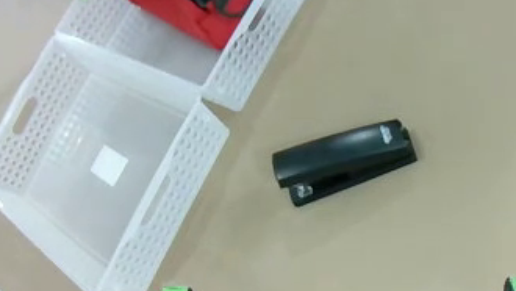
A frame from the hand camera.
**Question:** If this photo were printed on thin paper and viewed from the front, which side would the small white label at (110, 163) be on, right or left?
**Answer:** left

**Question:** Seen from behind a backlit sign showing this photo, does the black stapler at (318, 169) appear to the left or right of the small white label at (110, 163)?
**Answer:** left

